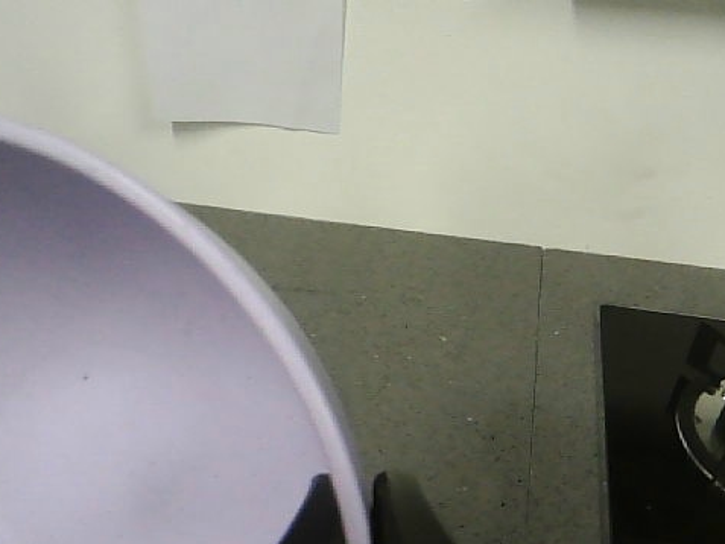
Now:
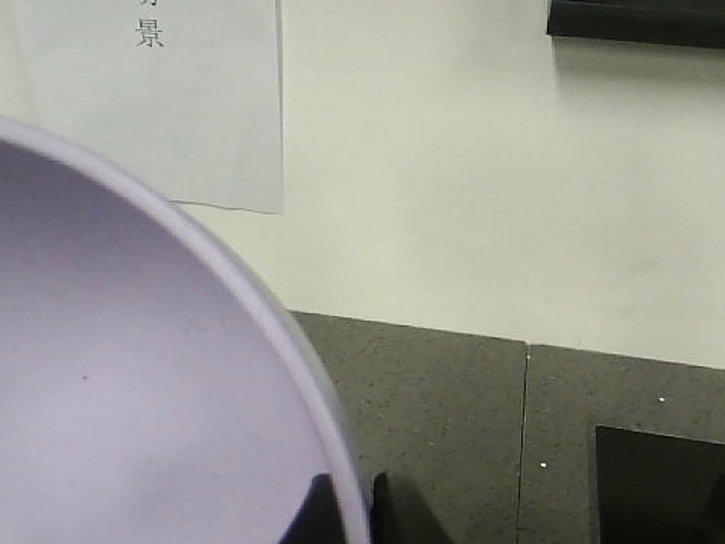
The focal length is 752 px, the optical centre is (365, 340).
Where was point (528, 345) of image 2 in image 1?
[543, 249]
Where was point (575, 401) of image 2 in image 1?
[583, 289]
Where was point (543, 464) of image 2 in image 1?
[556, 332]
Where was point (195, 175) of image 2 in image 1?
[266, 99]
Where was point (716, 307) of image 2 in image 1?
[703, 211]
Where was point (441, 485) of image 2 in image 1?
[473, 346]
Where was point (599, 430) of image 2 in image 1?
[603, 309]
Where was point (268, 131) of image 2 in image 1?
[330, 59]
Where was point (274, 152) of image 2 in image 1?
[334, 78]
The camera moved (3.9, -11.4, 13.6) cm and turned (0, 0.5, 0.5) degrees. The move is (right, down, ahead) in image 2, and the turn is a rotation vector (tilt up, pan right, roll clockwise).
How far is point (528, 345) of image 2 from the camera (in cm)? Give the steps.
In image 1: (543, 249)
Lens distortion: small
Corrected for the turn = (543, 249) rotated by (0, -0.5, -0.5) degrees = (535, 248)
Shift in y = 248 − 345 = -97 px
Pixels from centre = 248 − 340 = -92 px
Depth = (focal length × move down − pixels from centre × move ahead) / shift = (752 × (-11.4) − (-92) × 13.6) / (-97) = (-8572.8 − (-1251.2)) / (-97) = -7321.6 / (-97) = 75.5 cm
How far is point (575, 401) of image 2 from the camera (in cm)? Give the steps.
In image 1: (583, 289)
Lens distortion: small
Corrected for the turn = (583, 289) rotated by (0, -0.5, -0.5) degrees = (575, 287)
Shift in y = 287 − 401 = -114 px
Pixels from centre = 287 − 340 = -53 px
Depth = (focal length × move down − pixels from centre × move ahead) / shift = (752 × (-11.4) − (-53) × 13.6) / (-114) = (-8572.8 − (-720.8)) / (-114) = -7852 / (-114) = 68.9 cm
